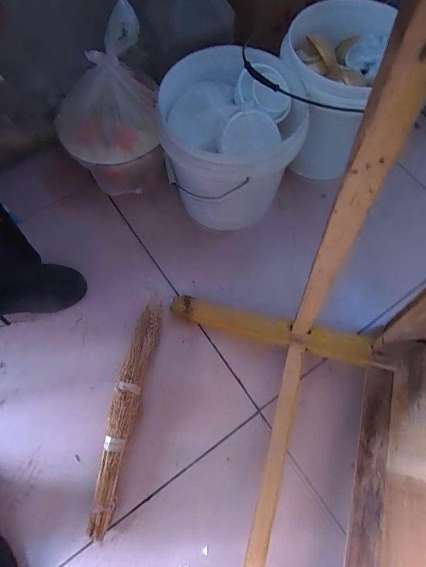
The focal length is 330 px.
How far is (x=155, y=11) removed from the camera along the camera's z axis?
58.4 centimetres

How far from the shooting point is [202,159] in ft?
1.610

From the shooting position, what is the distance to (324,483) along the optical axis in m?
0.534

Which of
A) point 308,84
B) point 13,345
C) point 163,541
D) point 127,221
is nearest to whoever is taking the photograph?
point 163,541

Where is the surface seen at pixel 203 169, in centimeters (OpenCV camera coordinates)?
(-1.5, -17.5, 50.0)

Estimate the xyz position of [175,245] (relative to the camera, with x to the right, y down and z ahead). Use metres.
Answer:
(-0.078, -0.081, 0.687)

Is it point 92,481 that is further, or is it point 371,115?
point 92,481

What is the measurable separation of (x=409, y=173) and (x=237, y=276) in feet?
1.091

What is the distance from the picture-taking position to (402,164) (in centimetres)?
43.5

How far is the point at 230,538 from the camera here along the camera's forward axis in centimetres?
50.4

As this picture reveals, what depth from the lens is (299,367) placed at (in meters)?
0.558

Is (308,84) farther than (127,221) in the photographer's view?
No

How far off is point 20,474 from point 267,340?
0.464m

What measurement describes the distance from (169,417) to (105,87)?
2.007 feet

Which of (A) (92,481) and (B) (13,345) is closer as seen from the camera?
(A) (92,481)

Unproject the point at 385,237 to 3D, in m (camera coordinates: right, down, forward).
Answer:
(0.302, -0.081, 0.574)

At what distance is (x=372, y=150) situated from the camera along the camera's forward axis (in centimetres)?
20.1

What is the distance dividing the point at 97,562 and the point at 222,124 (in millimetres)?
683

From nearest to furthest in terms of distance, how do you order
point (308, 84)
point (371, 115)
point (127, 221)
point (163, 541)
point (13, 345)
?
point (371, 115) → point (163, 541) → point (308, 84) → point (13, 345) → point (127, 221)

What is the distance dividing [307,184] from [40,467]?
0.760 m

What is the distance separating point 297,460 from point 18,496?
456mm

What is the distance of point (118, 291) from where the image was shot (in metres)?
0.654

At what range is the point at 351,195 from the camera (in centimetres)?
24.0
